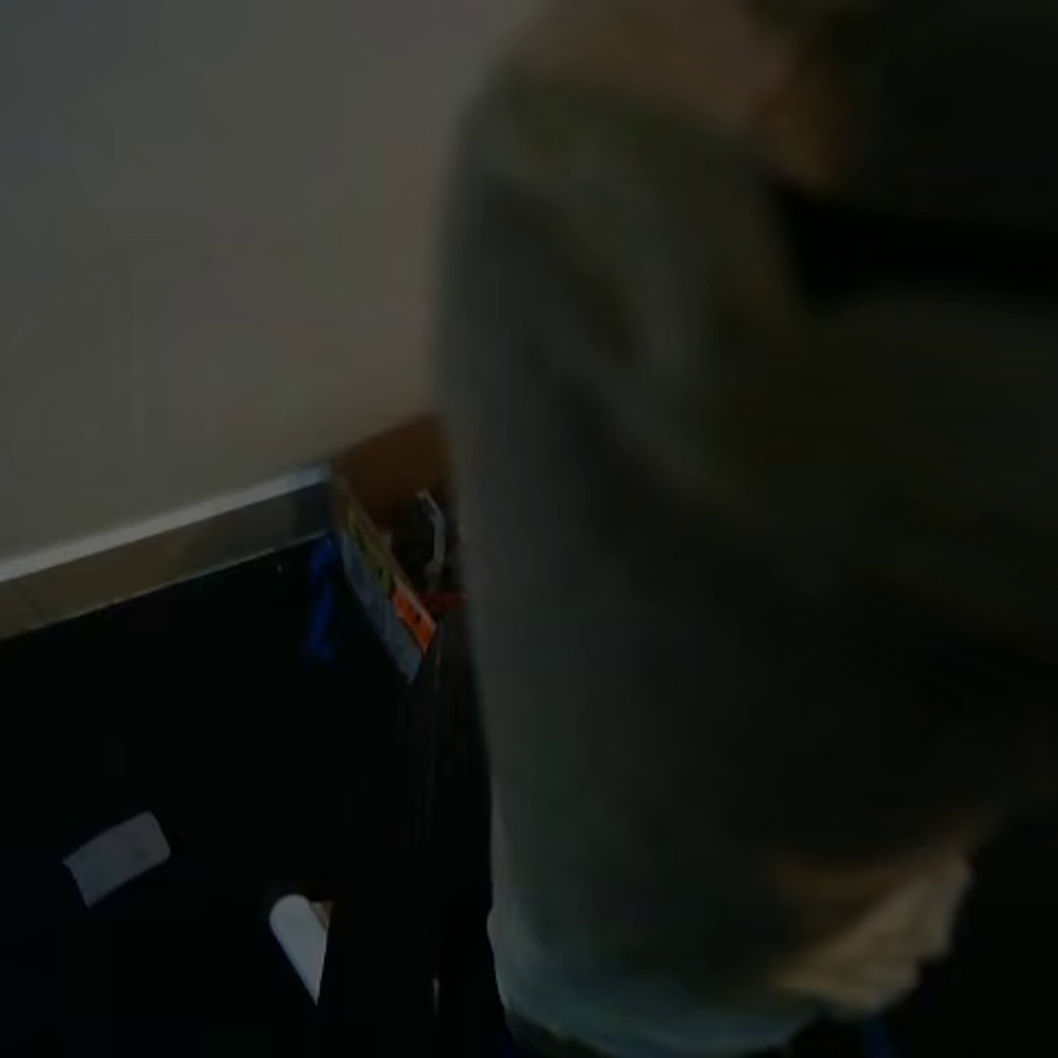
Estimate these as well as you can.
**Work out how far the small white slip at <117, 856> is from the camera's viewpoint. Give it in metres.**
about 0.677 m

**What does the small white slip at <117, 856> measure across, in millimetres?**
about 45 mm

